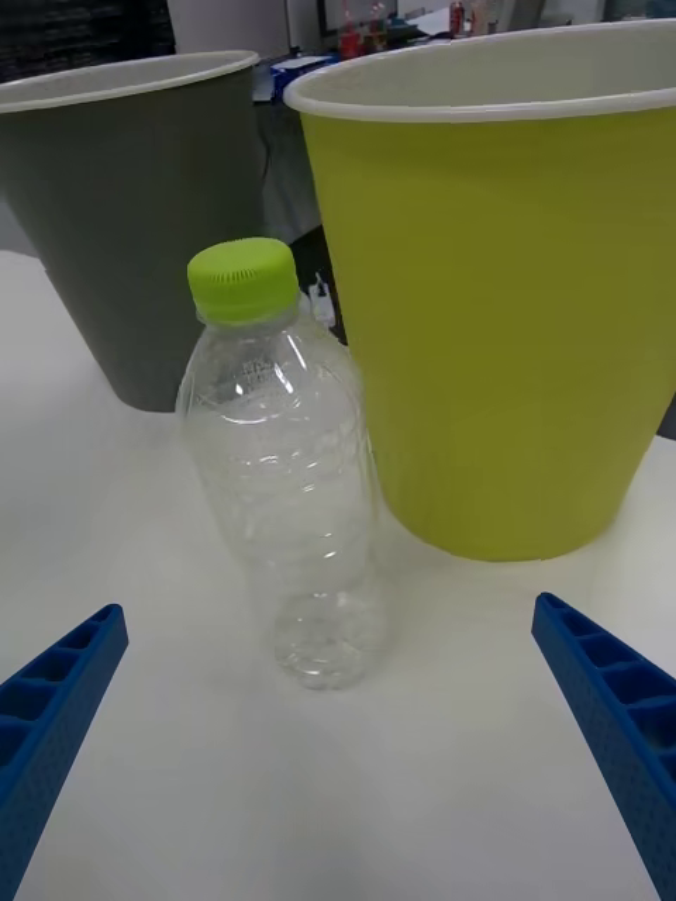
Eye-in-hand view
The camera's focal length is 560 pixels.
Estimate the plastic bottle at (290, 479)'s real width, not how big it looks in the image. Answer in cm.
~5.8 cm.
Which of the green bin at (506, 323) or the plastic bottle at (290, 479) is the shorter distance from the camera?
The plastic bottle.
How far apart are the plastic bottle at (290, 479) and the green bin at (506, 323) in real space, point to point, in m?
~0.100 m.
